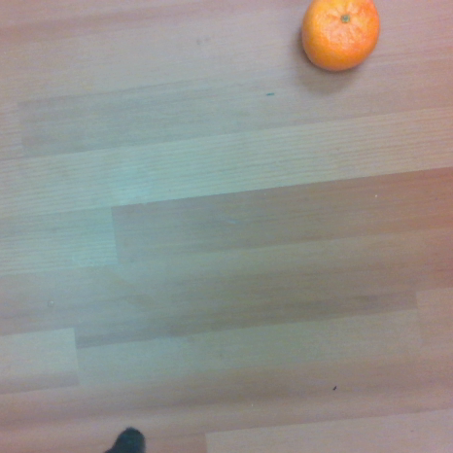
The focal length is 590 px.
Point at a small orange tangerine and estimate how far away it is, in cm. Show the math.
Pixel: (340, 32)
Opposite edges: (300, 35), (378, 35)
Size in the image = 378 - 300 = 78 px
Physical size ≈ 5.6 cm
Depth = focal length · physical size / size in the image = 590 · 5.6 / 78 = 42.4 cm
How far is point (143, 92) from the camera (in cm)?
47.7
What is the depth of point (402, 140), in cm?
47.0
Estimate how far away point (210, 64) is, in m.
0.48
